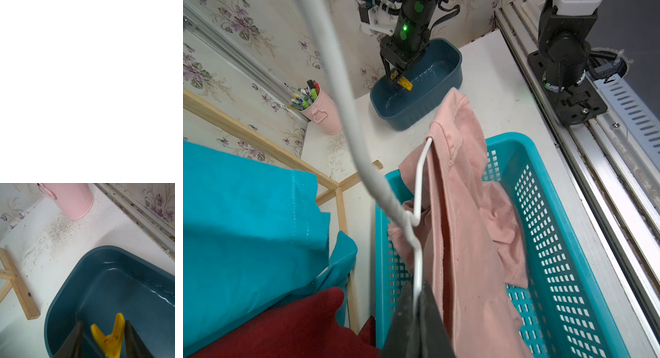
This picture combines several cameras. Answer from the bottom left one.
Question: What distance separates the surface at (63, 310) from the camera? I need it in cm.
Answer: Its depth is about 17.3 cm.

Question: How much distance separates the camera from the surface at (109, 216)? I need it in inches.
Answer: The depth is 9.0 in.

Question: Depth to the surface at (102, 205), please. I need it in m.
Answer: It's roughly 0.246 m from the lens.

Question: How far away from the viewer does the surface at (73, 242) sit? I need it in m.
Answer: It's about 0.258 m away.

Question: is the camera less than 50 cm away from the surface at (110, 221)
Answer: Yes.

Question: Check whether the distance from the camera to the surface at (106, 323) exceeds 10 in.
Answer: No.

